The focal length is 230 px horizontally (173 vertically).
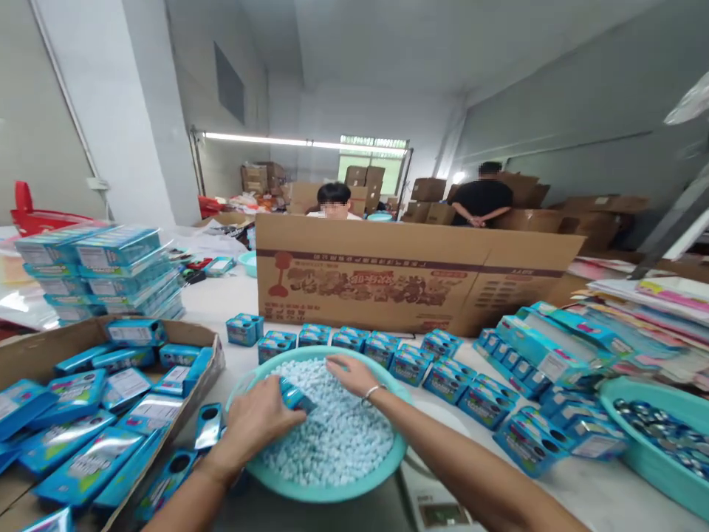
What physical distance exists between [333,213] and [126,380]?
1.14m

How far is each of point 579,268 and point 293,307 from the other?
1.25m

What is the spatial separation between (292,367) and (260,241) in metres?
0.44

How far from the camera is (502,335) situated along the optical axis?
746 millimetres

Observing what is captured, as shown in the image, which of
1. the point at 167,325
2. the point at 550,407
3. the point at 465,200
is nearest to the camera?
the point at 167,325

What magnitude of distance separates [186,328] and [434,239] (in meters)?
0.73

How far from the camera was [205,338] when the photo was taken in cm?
55.2

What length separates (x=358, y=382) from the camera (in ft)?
1.37

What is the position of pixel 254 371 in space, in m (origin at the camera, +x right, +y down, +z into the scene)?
(-0.214, 0.298, 0.474)

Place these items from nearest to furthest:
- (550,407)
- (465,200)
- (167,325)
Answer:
1. (167,325)
2. (550,407)
3. (465,200)

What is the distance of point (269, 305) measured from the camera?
30.46 inches

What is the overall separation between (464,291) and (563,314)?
0.812 ft

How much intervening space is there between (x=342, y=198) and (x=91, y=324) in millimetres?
1137

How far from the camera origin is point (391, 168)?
7660 millimetres

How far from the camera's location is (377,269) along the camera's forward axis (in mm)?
712

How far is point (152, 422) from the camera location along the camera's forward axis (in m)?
0.40

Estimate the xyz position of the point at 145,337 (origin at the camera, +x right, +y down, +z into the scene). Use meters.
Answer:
(-0.496, 0.224, 0.504)

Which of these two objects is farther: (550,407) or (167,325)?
(550,407)

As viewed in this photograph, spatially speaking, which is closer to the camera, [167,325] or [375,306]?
[167,325]

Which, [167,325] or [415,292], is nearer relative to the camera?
[167,325]

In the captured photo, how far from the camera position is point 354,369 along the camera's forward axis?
45.2 cm

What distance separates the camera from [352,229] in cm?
65.1

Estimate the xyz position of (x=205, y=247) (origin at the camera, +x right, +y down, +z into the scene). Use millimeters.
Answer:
(-966, -161, 1416)
